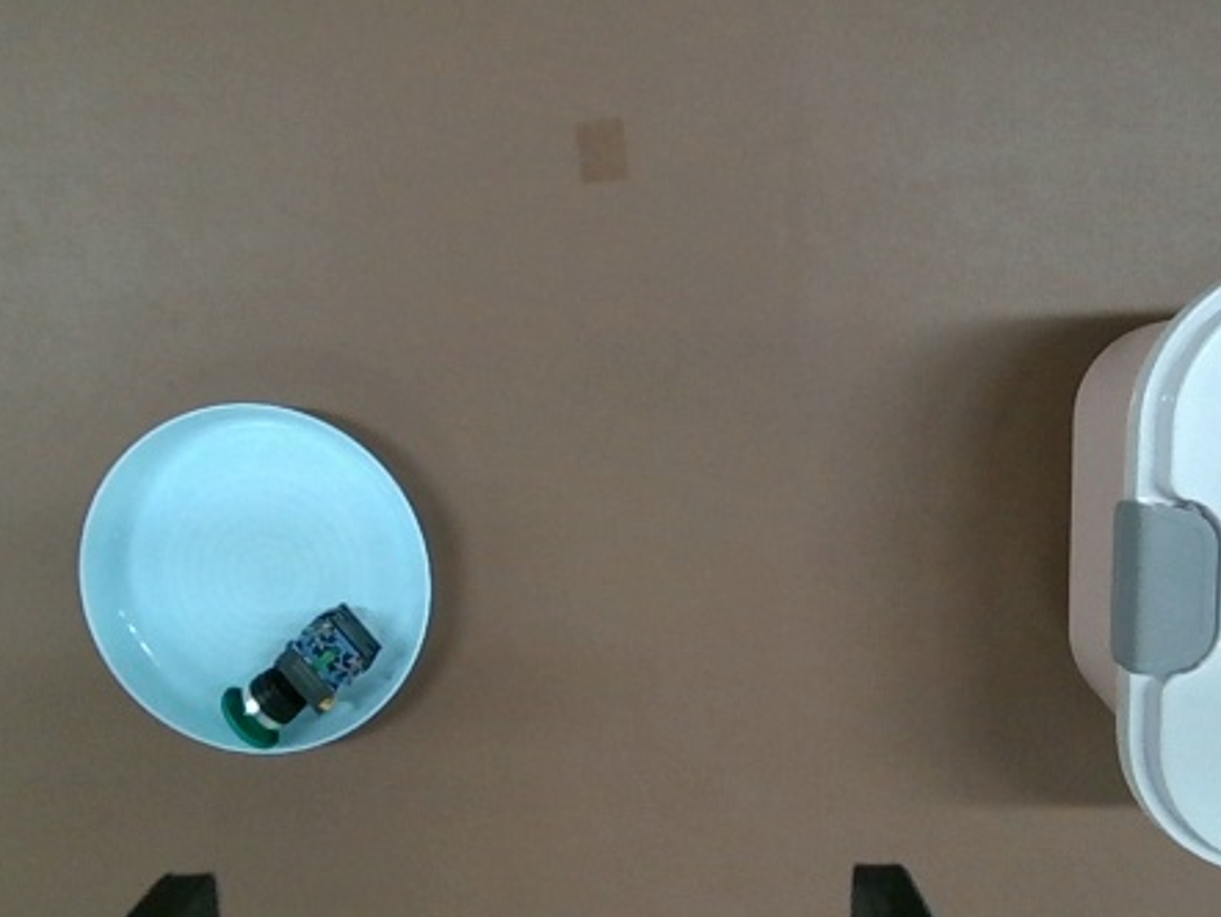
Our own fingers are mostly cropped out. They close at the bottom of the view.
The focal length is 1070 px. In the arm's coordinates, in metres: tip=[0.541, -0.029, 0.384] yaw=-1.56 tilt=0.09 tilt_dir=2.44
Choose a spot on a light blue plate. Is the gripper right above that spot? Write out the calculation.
Light blue plate: at (250, 517)
Going straight down, the gripper lands at: (634, 491)
Gap right in the picture: about -0.203 m
Gap up in the picture: about -0.013 m
Picture right, in the arm's axes = (cos(yaw), sin(yaw)) = (cos(-1.56), sin(-1.56)) = (0.011, -1.000)
Picture up, in the arm's axes = (-sin(yaw), cos(yaw)) = (1.000, 0.011)
Move = gap right * picture right + gap up * picture up = -0.203 * (0.011, -1.000) + (-0.013) * (1.000, 0.011) = (-0.015, 0.203) m
Target = tip + move = (0.541, -0.029) + (-0.015, 0.203) = (0.526, 0.174) m
Distance to move = sqrt((-0.015)^2 + 0.203^2) = 0.204 m
Lined up (within 0.02 m)? 0.204 >= 0.02, so no
